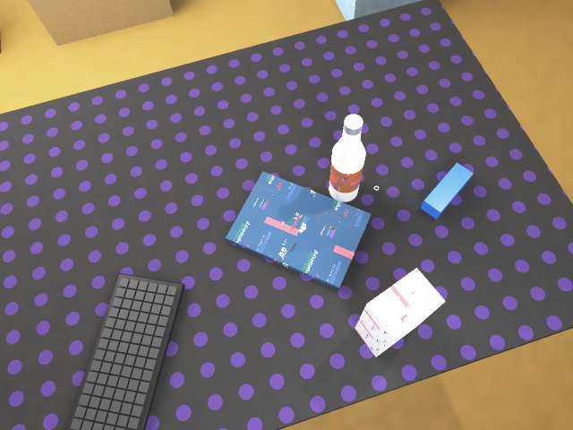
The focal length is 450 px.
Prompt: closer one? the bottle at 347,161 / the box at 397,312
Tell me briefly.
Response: The box.

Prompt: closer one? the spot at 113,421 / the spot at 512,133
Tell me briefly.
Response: The spot at 113,421.

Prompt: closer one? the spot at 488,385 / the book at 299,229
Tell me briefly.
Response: The book at 299,229.

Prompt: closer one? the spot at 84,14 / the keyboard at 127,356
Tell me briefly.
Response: The keyboard at 127,356.

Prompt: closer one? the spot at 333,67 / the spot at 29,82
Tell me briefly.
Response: The spot at 333,67.

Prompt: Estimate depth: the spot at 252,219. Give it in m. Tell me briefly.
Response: Looks like 0.897 m.

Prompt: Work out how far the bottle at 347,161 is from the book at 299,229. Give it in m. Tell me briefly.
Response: 0.176 m

